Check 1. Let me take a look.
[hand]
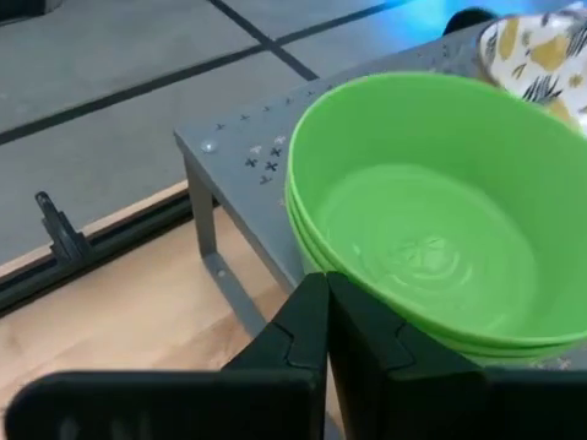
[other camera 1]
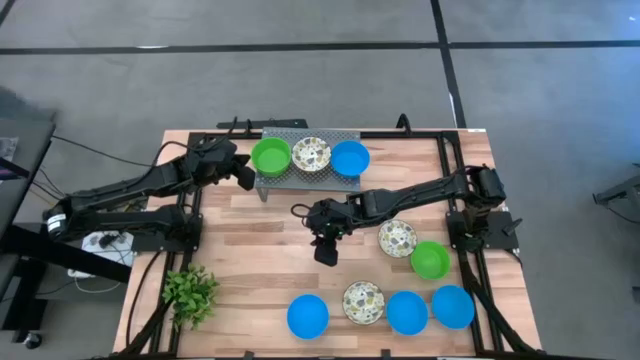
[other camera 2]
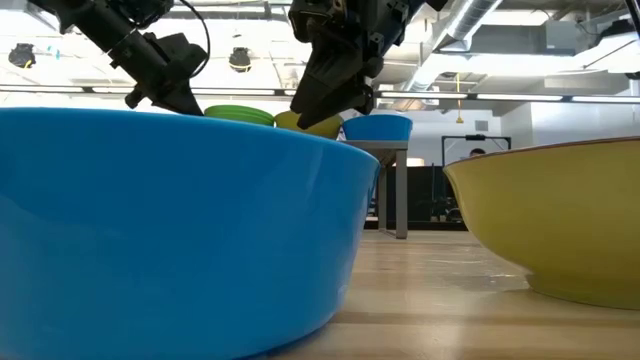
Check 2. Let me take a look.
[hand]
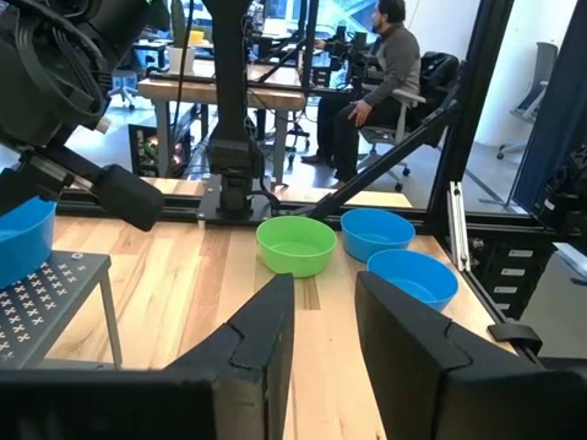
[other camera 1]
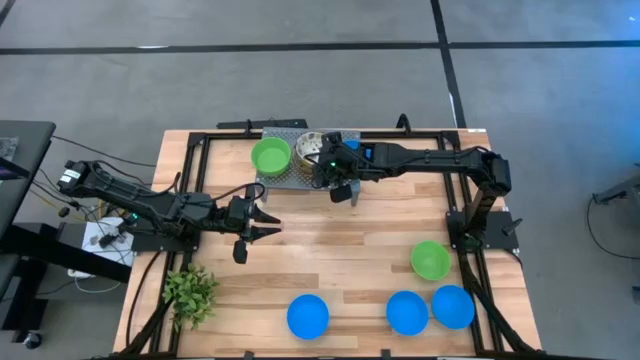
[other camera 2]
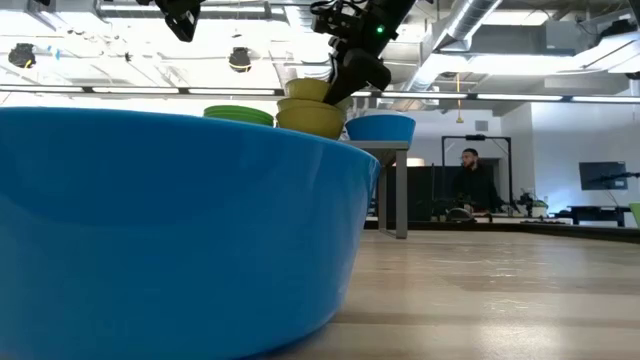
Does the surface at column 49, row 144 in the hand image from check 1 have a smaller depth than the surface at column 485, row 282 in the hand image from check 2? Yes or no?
No
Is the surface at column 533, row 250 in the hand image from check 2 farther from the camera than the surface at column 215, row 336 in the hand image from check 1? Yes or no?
Yes
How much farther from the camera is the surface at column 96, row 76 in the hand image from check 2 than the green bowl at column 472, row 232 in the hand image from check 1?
1.9 inches
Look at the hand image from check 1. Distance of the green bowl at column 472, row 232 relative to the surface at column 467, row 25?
20.8 inches
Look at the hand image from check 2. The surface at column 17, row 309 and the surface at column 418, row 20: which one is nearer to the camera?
The surface at column 17, row 309
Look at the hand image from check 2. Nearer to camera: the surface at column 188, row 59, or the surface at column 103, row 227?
The surface at column 103, row 227
